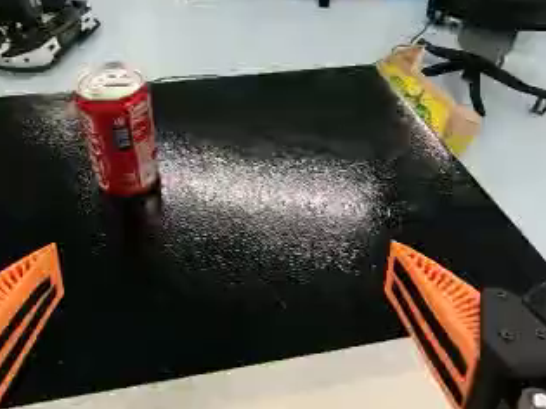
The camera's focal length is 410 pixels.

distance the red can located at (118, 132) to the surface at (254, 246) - 137 millimetres
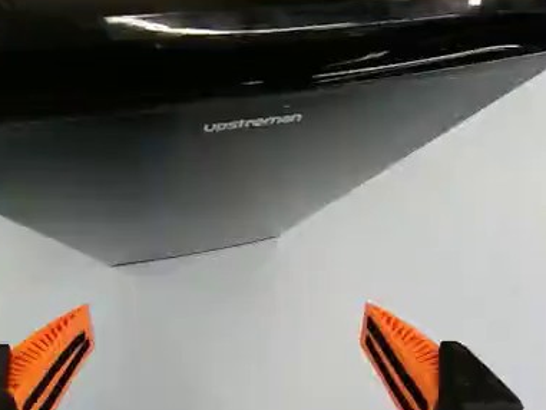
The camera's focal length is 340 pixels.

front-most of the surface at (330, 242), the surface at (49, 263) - the surface at (49, 263)
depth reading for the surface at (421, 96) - 282 millimetres
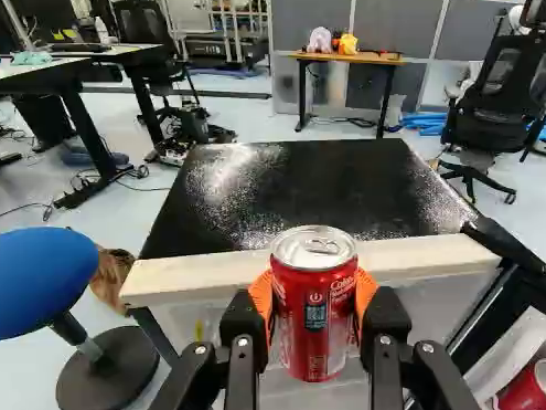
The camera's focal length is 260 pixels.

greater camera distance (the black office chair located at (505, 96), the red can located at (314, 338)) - the black office chair
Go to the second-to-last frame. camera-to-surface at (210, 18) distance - 187 millimetres
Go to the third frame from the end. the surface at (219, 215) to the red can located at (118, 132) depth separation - 49 millimetres
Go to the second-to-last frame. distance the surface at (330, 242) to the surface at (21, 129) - 929 millimetres
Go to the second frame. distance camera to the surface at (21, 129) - 180 millimetres
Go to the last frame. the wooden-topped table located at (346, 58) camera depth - 2341 millimetres
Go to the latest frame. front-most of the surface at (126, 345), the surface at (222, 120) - the surface at (126, 345)
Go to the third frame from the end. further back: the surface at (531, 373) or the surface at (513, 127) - the surface at (513, 127)
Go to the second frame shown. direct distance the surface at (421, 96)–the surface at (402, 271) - 887 millimetres
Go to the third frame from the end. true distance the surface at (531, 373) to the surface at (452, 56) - 2083 millimetres
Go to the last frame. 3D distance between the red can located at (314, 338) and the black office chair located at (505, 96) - 1895 millimetres
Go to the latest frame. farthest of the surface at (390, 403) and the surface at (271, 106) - the surface at (271, 106)
